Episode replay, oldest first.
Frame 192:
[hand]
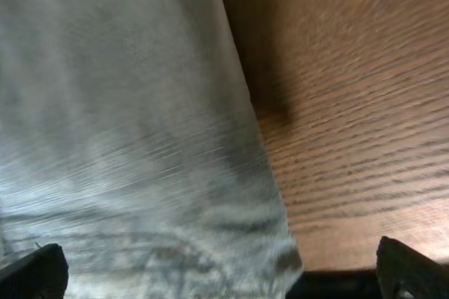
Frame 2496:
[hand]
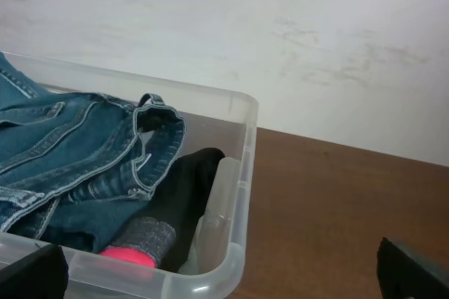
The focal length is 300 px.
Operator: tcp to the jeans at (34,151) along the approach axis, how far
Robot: 15.9 cm
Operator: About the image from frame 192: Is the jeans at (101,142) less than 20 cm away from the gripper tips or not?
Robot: yes
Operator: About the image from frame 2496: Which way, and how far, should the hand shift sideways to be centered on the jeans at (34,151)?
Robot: 14.9 cm to the left
